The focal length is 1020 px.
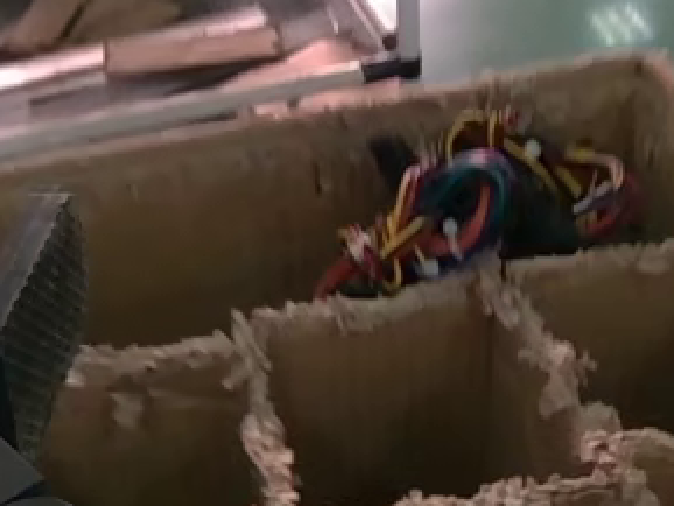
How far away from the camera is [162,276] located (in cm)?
42.2

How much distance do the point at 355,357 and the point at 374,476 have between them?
2.39 inches

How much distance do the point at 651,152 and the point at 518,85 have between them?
6.2cm

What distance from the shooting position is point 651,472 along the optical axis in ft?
0.984

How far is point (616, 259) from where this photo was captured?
357mm

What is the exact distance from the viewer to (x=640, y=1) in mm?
2214

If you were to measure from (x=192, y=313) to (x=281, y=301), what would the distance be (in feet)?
0.126

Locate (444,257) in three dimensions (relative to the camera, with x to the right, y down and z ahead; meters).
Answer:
(0.038, 0.001, 0.365)

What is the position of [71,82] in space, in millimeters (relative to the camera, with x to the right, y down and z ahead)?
(-363, -233, 1374)

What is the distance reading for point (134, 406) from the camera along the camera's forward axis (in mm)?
342

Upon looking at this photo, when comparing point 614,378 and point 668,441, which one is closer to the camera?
point 668,441

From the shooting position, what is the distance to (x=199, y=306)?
437 mm

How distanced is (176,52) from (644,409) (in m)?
1.113

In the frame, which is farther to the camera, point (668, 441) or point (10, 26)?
point (10, 26)

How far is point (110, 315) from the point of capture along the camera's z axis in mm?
428

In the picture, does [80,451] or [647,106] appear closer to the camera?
[80,451]

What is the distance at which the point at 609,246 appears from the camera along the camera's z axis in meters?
0.372

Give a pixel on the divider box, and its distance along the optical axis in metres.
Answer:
[439, 392], 0.374 metres
